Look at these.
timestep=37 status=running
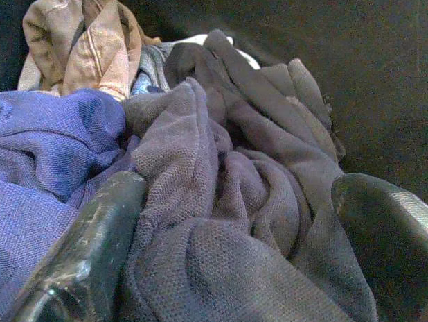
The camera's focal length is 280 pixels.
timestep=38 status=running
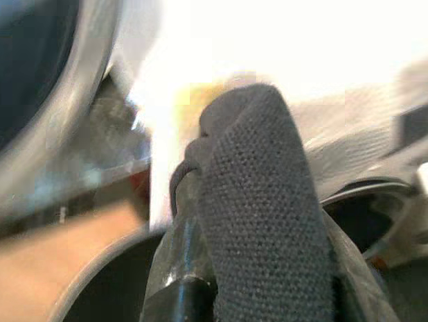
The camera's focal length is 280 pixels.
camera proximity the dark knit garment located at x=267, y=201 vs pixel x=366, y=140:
the dark knit garment located at x=267, y=201
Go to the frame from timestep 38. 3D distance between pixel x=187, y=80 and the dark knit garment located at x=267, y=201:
0.268 m
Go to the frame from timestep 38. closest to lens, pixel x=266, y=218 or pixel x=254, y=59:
pixel x=266, y=218
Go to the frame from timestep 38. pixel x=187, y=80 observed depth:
0.303 m
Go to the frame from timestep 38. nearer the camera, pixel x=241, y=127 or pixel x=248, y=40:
pixel x=241, y=127
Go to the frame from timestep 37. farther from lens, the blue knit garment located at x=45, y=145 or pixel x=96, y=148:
pixel x=96, y=148
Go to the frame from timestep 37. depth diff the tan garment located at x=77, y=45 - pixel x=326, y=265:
0.121 m
